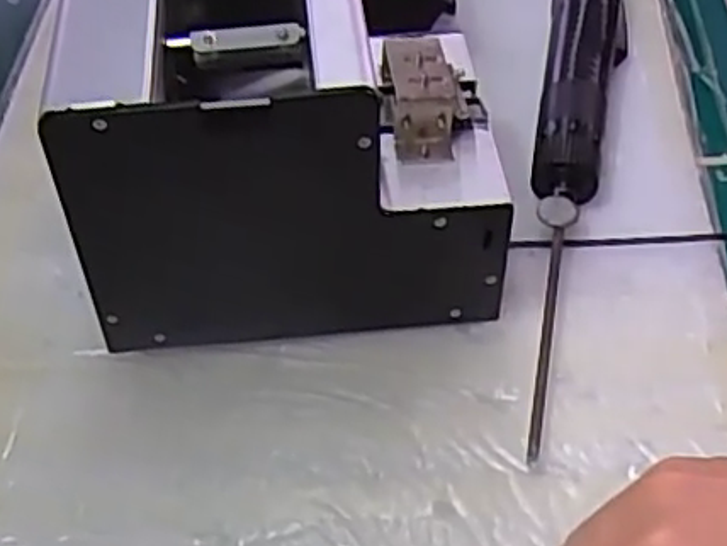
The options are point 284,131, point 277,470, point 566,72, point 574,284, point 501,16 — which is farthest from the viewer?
point 501,16

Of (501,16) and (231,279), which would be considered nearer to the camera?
(231,279)

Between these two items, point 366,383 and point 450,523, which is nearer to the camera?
point 450,523

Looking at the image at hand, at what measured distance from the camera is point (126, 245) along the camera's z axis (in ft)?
1.328

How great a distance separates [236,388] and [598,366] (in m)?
0.160

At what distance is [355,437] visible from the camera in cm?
42.8

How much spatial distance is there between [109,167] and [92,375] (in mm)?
122

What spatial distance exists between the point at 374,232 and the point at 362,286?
3.5cm

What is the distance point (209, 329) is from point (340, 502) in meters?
0.100

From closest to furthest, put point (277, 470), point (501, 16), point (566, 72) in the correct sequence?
point (277, 470) < point (566, 72) < point (501, 16)

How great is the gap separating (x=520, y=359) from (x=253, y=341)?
4.75 inches

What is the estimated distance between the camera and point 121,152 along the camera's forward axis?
14.54 inches

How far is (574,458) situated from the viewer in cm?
41.5

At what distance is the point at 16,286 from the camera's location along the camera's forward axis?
0.492m

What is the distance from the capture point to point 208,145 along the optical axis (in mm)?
372

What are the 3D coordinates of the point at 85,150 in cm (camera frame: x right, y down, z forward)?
(-10.3, -4.5, 36.7)

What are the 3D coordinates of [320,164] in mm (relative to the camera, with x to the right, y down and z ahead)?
(-17, -42, 384)

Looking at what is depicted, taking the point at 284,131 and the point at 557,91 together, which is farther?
the point at 557,91

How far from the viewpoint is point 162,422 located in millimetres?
439

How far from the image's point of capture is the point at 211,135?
0.367 meters

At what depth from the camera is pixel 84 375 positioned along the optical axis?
45.7cm

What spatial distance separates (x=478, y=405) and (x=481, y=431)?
0.014 m

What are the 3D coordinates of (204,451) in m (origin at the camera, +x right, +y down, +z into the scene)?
(-0.068, 0.077, 0.428)
